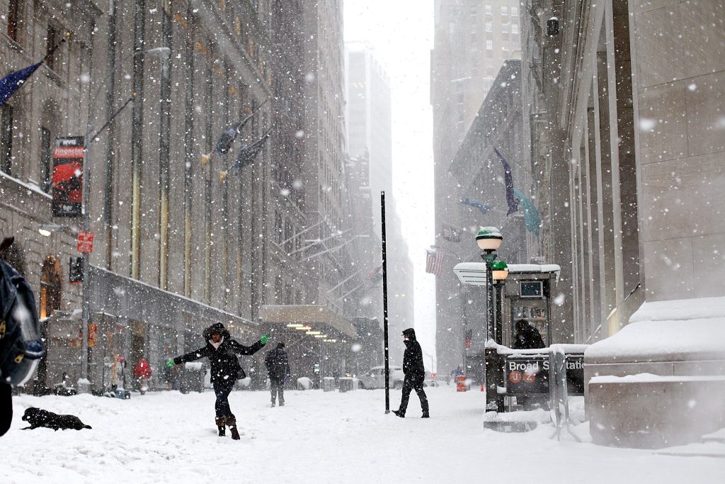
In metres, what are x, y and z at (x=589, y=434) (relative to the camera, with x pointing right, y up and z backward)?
(2.62, -2.23, -9.83)

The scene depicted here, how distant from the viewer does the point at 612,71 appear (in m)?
14.3

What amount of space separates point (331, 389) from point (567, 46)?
2290cm

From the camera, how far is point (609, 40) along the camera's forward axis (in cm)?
1462

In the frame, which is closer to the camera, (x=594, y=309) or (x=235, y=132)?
(x=594, y=309)

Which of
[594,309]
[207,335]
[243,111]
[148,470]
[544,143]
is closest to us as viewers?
[148,470]

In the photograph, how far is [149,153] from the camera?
39594 millimetres

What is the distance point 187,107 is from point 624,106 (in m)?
34.8

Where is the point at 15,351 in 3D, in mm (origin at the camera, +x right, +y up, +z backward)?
(-1582, -501, -3881)

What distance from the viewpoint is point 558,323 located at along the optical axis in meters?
32.3

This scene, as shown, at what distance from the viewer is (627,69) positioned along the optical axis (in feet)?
46.4

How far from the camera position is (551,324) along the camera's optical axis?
1983 centimetres

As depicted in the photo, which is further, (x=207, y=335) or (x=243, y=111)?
(x=243, y=111)

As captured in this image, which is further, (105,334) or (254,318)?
(254,318)

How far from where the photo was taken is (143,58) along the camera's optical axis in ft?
130

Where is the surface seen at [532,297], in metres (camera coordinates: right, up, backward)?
(4.04, -1.33, -20.17)

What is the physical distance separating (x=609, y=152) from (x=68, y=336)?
59.4ft

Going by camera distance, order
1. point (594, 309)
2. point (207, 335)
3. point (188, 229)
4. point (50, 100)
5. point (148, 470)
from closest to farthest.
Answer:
point (148, 470), point (207, 335), point (594, 309), point (50, 100), point (188, 229)

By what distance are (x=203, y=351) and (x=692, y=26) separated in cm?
819

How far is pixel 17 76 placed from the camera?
23516 mm

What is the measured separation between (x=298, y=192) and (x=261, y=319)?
28.6m

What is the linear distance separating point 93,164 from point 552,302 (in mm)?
20061

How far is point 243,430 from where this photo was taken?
596 inches
